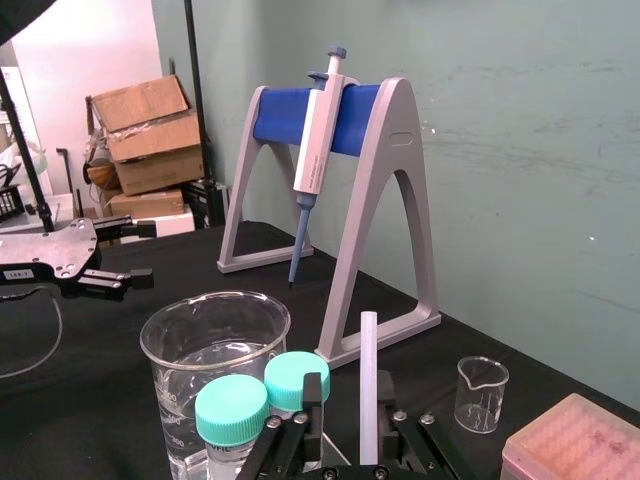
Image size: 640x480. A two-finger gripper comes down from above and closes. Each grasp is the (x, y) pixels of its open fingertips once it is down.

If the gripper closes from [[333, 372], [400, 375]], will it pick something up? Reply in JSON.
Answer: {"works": true}

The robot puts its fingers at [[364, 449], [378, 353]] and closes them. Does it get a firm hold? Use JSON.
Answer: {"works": true}

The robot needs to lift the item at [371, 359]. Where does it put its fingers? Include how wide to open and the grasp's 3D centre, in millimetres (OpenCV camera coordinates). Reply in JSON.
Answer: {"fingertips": [[348, 463], [377, 345]], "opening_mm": 69, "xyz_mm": [17, 61, 163]}

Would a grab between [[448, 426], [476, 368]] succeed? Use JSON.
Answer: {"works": true}

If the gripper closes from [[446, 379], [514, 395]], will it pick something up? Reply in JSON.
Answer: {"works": true}

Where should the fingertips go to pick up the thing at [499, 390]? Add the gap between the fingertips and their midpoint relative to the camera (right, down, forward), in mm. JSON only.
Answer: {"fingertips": [[441, 389], [517, 411]], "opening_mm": 60, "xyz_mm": [128, 128, 326]}

